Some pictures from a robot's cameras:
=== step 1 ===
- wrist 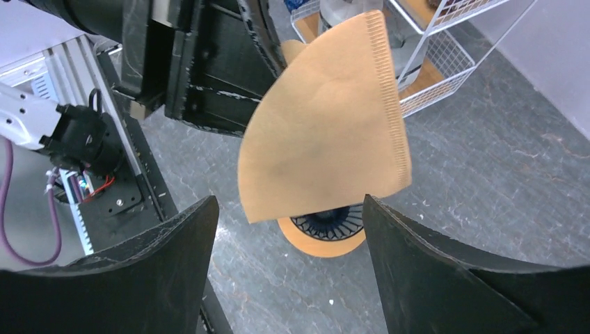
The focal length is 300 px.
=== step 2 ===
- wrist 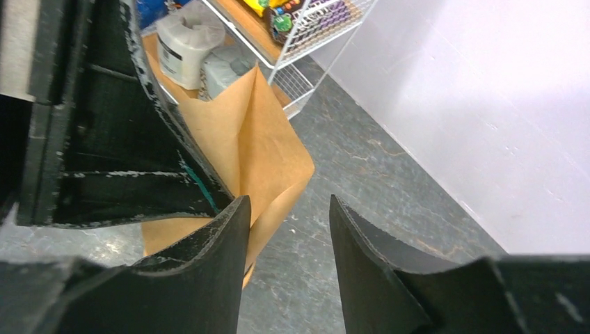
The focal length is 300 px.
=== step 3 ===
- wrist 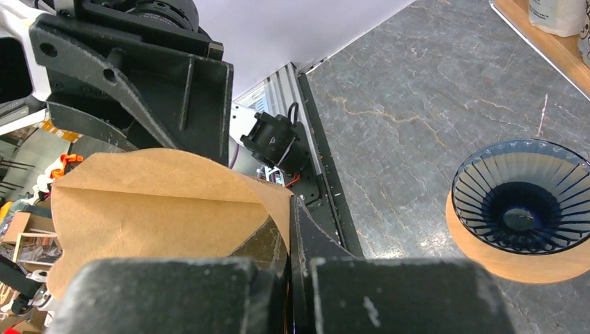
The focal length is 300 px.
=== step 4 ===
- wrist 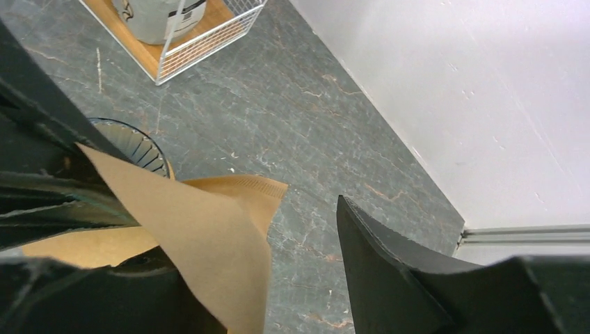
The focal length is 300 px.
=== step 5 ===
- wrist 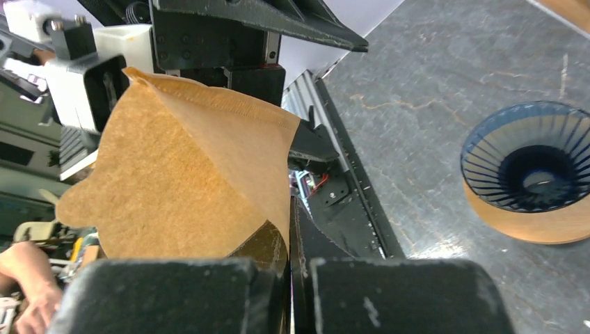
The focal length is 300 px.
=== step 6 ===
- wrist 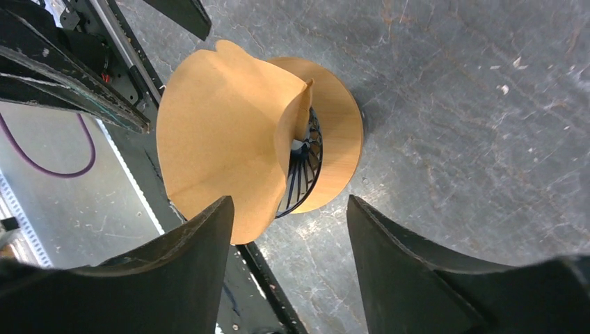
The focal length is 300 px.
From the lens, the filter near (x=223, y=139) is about 20.3 cm away.
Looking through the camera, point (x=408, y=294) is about 7.4 cm away.
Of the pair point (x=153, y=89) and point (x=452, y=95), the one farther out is point (x=153, y=89).
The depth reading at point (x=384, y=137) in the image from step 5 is 57.5 cm.
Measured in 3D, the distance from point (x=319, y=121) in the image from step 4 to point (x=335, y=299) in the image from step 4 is 32.5 cm.
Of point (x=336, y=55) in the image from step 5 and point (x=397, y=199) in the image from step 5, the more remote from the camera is point (x=336, y=55) in the image from step 5.
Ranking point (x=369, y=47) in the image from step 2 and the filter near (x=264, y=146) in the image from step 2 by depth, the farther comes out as point (x=369, y=47) in the image from step 2.
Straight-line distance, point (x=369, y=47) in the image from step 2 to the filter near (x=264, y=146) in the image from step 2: 56.4 cm.
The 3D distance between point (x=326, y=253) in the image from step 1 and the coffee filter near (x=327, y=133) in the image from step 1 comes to 21.0 cm.
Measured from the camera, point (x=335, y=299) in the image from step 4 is 51.7 cm away.
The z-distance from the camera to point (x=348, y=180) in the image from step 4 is 59.1 cm.
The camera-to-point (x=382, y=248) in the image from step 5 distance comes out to 50.4 cm.
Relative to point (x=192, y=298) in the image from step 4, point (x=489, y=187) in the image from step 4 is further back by 57.7 cm.
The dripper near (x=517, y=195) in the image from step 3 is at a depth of 27.9 cm.
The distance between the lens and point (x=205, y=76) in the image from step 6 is 17.0 cm.
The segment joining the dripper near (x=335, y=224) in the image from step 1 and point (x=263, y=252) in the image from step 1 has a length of 18.7 cm.
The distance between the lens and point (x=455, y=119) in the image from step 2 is 60.3 cm.
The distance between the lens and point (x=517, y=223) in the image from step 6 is 30.4 cm.
